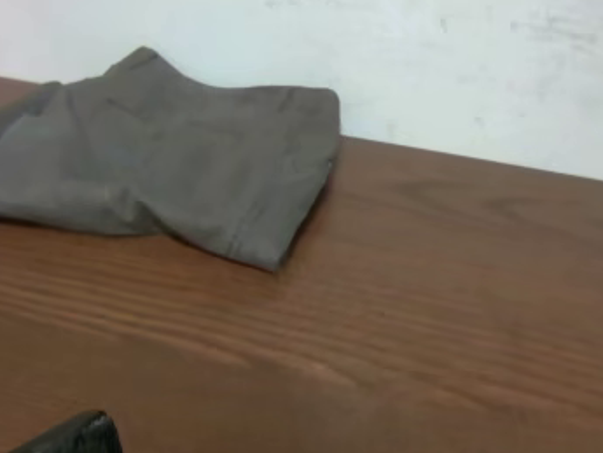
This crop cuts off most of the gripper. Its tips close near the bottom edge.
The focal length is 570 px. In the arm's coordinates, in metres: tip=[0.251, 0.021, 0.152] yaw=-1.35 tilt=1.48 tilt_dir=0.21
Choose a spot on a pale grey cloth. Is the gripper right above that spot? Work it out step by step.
Pale grey cloth: at (133, 151)
Spot straight below the gripper: below the image
Offset right in the image ≈ -0.191 m
Offset up in the image ≈ 0.368 m
Image right, in the arm's axes = (cos(yaw), sin(yaw)) = (cos(-1.35), sin(-1.35)) = (0.219, -0.976)
Image up, in the arm's axes = (-sin(yaw), cos(yaw)) = (0.976, 0.219)
Move = offset right * image right + offset up * image up = -0.191 * (0.219, -0.976) + 0.368 * (0.976, 0.219) = (0.317, 0.267) m
Goal = tip + move = (0.251, 0.021) + (0.317, 0.267) = (0.568, 0.288) m
Length of the move = sqrt(0.317^2 + 0.267^2) = 0.414 m
Lined up (within 0.02 m)? 0.414 >= 0.02, so no
